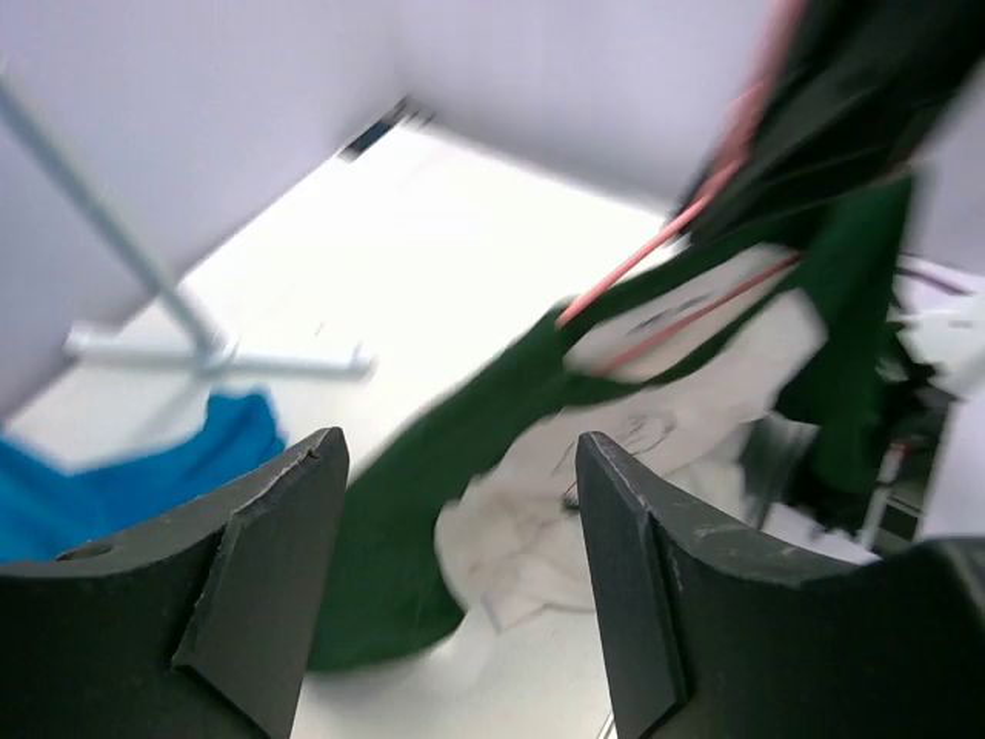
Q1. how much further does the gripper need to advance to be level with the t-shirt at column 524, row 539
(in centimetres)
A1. Close to 16.0 centimetres.

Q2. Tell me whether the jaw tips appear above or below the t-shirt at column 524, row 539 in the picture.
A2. The jaw tips appear above the t-shirt at column 524, row 539 in the picture.

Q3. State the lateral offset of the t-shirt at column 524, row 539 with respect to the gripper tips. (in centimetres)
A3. It comes to 4.5 centimetres to the right.

